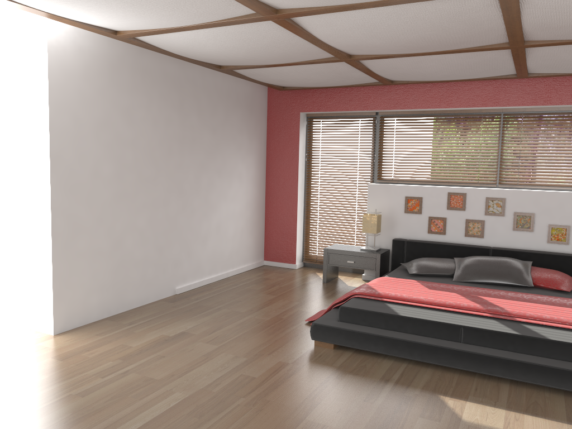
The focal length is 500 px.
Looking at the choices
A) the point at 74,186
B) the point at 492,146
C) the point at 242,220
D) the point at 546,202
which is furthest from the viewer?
the point at 242,220

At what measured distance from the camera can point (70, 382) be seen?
3132 millimetres

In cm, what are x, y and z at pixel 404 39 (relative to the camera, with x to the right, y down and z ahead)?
(85, -125, 355)

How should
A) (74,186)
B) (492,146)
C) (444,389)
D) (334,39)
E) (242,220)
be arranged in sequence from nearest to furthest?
(444,389)
(334,39)
(74,186)
(492,146)
(242,220)

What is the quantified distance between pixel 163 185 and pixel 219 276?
149cm

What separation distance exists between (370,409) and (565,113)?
13.6 ft

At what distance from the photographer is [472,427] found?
8.91 feet

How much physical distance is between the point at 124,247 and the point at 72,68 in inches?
63.5

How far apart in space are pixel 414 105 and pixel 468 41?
220 centimetres

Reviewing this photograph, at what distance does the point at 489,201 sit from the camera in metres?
5.48

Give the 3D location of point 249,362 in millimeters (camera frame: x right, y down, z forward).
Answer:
(-256, 1052, 3515)

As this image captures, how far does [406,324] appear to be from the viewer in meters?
3.66

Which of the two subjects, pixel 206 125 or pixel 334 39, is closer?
pixel 334 39

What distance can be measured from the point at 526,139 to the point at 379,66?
6.70 ft

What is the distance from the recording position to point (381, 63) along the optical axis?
15.1 feet

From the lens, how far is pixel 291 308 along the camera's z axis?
4870mm

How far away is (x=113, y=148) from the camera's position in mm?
4381

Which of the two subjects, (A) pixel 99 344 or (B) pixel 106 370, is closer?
(B) pixel 106 370

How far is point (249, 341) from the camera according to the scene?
13.0 feet

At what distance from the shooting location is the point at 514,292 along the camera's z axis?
428 cm

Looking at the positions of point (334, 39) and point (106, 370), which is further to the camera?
point (334, 39)

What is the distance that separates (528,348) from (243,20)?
2902 mm

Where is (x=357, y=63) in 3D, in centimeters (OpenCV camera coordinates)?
(67, -141, 464)
